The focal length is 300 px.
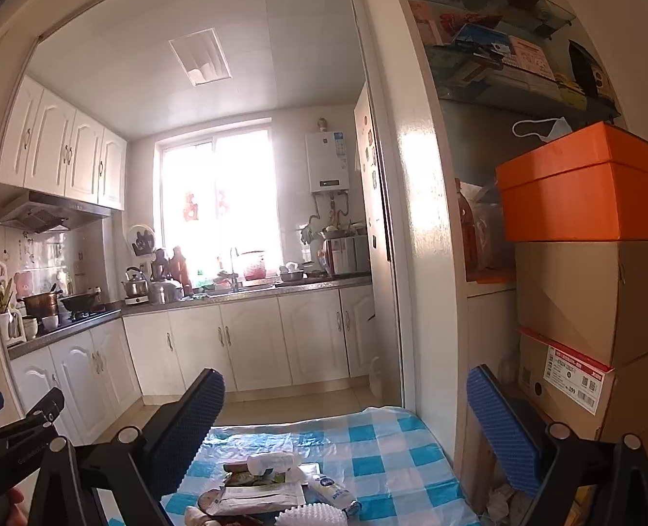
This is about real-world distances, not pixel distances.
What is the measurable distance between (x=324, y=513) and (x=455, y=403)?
27.1 centimetres

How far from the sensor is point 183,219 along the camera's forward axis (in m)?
2.474

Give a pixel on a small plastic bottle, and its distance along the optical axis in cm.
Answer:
[335,491], 34.4 cm

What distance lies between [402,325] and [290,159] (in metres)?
2.143

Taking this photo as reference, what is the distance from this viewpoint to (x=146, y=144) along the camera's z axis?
2.333m

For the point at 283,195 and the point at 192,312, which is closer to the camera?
the point at 192,312

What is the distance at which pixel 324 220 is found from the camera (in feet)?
8.001

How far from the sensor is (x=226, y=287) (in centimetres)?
226.2

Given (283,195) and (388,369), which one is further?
(283,195)

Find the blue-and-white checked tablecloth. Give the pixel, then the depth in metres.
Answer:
[395,469], 0.423 metres

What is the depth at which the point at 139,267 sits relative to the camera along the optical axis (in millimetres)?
2253

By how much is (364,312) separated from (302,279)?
0.492m

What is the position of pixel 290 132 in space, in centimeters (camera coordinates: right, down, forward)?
(-30.7, -114.4, 244.6)

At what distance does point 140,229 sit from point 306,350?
1795 millimetres

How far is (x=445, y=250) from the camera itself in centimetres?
42.8

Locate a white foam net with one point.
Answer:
(311, 525)

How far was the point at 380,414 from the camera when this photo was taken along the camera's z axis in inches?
24.55

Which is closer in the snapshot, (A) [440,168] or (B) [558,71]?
(A) [440,168]

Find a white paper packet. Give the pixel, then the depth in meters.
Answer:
[260, 494], 0.356 meters

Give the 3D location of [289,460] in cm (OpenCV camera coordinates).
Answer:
(-6.8, 33.9, 43.5)

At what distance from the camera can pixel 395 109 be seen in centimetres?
55.4

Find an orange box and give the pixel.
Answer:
(599,193)
